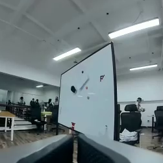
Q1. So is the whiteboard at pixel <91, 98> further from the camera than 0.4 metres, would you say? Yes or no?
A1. yes

